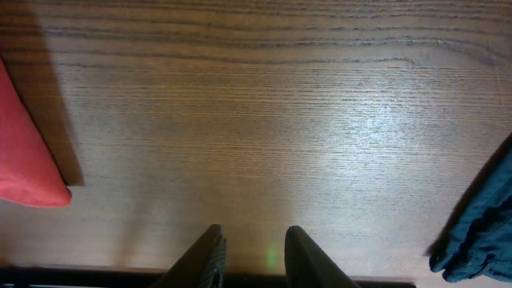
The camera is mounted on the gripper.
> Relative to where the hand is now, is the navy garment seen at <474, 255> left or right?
That's right.
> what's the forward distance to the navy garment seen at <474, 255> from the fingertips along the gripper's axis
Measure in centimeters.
About 11.5 centimeters along the axis.
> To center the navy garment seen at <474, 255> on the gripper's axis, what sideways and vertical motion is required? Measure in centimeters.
The gripper should go 21.7 centimeters to the right and 13.5 centimeters down.
